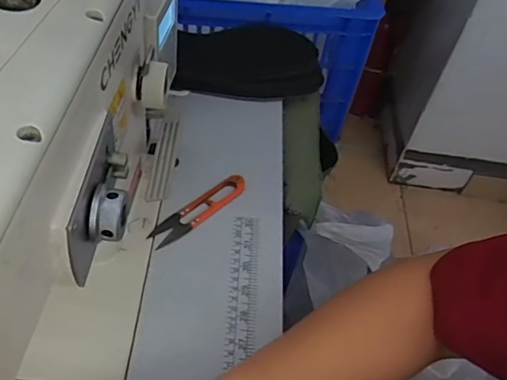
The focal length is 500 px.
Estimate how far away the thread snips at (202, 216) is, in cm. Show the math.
Edges: (147, 238), (241, 176)
True span ≈ 11.4 cm
Span in pixels = √((241 − 147)² + (238 − 176)²) = 113 px
Depth = focal length × true span ÷ span in pixels = 500 × 11.4 ÷ 113 = 50.4 cm
